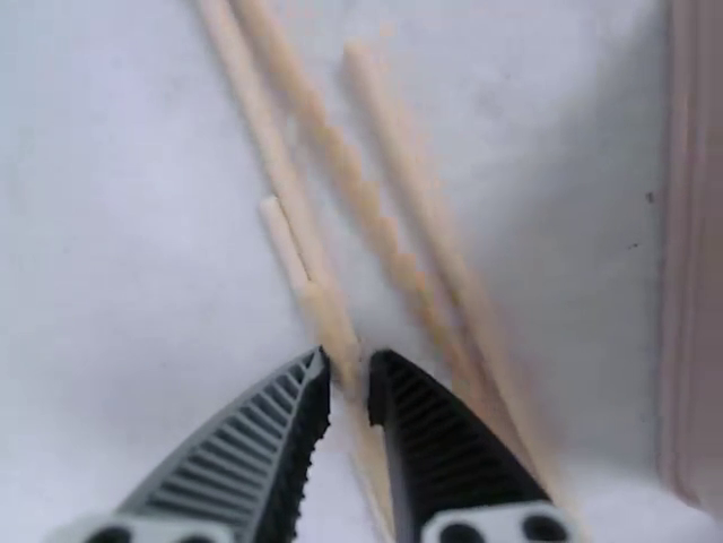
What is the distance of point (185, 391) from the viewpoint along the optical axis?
0.420ft

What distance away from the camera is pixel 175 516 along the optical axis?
0.257 feet

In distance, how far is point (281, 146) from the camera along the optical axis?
0.360ft

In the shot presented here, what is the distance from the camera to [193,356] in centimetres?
12.5

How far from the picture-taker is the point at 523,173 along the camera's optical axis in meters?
0.11

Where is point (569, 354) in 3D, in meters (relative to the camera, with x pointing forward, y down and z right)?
(0.121, 0.019, 0.049)

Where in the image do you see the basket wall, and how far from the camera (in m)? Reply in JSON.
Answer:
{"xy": [691, 226], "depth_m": 0.109}

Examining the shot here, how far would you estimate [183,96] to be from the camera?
0.11 m

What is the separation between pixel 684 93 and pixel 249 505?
0.11 meters

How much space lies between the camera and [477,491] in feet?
0.28

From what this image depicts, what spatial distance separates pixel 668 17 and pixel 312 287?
92mm

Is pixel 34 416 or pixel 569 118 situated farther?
pixel 34 416

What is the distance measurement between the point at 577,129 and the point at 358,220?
50mm

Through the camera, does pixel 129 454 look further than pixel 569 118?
Yes

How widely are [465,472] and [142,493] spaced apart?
54mm

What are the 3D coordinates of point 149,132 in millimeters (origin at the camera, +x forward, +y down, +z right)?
(110, -30, -46)

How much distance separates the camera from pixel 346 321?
0.396 feet
